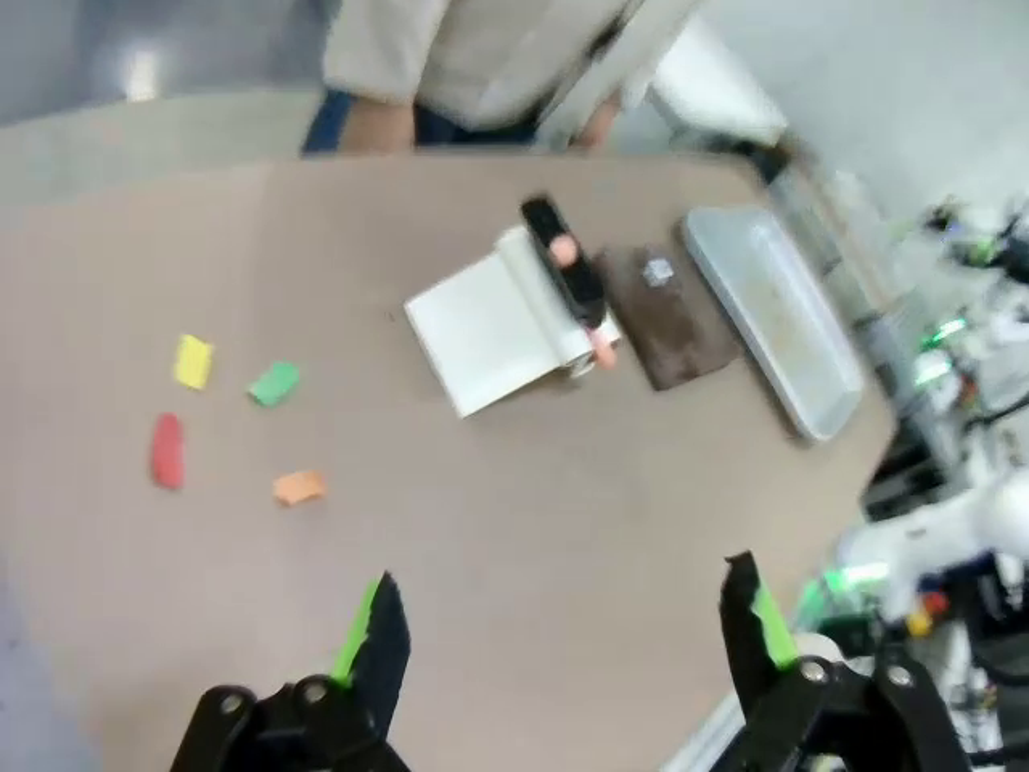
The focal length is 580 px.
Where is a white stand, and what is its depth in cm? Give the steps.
Location: (494, 325)
Edge pixels: (466, 269), (526, 383)
Apparent size = sqrt((526 - 466)^2 + (383 - 269)^2) = 129 px
Real size: about 10.0 cm
Depth = focal length * real size / apparent size = 580 * 10.0 / 129 = 45.0 cm
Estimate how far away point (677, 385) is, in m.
0.584
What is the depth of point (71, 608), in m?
0.245
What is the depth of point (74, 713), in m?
0.222
